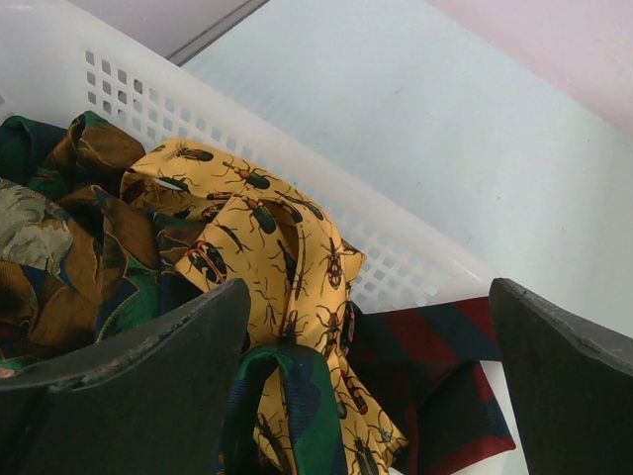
Report fingertip-to-white plastic basket seen at (44,64) range.
23.6 centimetres
